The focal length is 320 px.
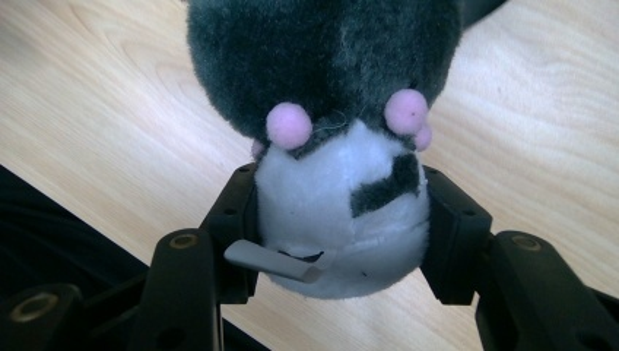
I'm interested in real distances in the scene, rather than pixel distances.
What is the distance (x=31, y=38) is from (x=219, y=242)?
0.894 feet

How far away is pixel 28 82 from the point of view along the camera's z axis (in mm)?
242

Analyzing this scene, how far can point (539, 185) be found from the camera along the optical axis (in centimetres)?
21.7

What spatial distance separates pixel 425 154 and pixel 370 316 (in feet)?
0.429

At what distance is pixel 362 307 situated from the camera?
24.4 centimetres

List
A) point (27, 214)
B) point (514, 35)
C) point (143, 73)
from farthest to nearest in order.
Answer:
point (27, 214) > point (143, 73) > point (514, 35)

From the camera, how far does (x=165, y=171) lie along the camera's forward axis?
24.3 centimetres

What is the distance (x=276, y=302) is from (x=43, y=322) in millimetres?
214

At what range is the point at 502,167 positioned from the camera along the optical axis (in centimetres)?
21.8

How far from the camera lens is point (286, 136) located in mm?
71

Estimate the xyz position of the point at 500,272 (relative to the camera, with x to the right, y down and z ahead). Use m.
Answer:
(0.040, 0.020, 0.066)

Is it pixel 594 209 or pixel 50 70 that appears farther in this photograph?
pixel 50 70

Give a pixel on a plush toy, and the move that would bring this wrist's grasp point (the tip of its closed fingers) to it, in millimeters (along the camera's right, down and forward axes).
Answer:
[339,146], offset (-2, -15, -39)

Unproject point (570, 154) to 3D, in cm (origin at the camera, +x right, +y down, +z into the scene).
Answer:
(17.7, -1.5, 21.2)

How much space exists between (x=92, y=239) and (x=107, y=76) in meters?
0.170

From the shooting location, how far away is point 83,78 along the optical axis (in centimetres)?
23.8

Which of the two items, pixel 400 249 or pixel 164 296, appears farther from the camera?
pixel 400 249

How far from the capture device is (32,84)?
0.242 meters
